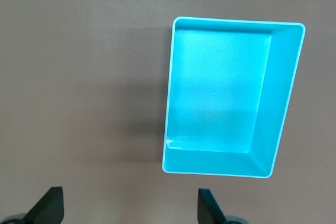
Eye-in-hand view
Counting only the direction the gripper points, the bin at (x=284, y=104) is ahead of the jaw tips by 29.6 cm.
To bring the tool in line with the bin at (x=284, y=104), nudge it right.
